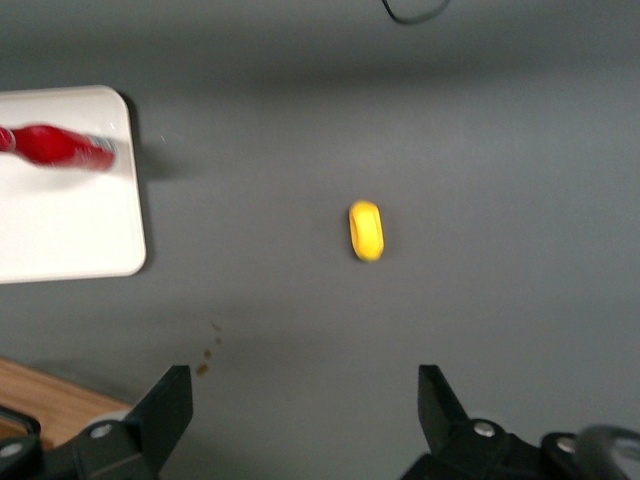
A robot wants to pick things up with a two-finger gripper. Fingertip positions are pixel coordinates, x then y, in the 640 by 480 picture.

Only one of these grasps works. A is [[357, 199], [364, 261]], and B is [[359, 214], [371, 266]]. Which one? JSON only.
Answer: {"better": "A", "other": "finger_hits_object"}

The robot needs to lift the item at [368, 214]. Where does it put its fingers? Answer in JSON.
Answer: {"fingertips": [[344, 233], [386, 227]]}

